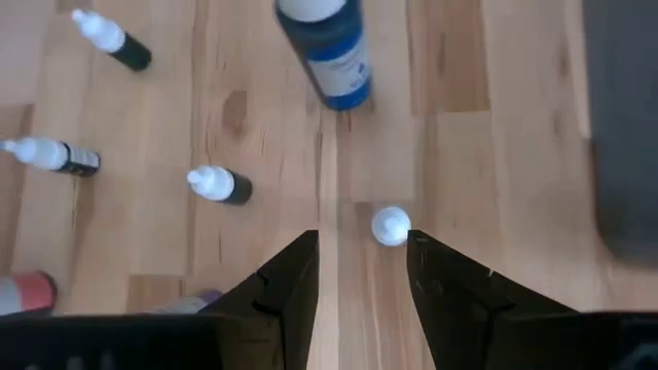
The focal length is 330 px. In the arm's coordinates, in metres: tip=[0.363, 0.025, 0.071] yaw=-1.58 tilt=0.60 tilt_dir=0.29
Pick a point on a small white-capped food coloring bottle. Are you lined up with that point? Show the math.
Small white-capped food coloring bottle: pixel (392, 226)
Spot straight below the gripper: (381, 248)
Gap right in the image ≈ 0.007 m
Gap up in the image ≈ 0.008 m
Image right, in the arm's axes = (cos(yaw), sin(yaw)) = (cos(-1.58), sin(-1.58)) = (-0.009, -1.000)
Image up, in the arm's axes = (-sin(yaw), cos(yaw)) = (1.000, -0.009)
Move = gap right × image right + gap up × image up = 0.007 × (-0.009, -1.000) + 0.008 × (1.000, -0.009) = (0.008, -0.007) m
New position = tip + move = (0.363, 0.025) + (0.008, -0.007) = (0.371, 0.018) m
Length of the move = √(0.008² + (-0.007)²) = 0.011 m
Lined up (within 0.02 m)? 0.011 < 0.02, so yes
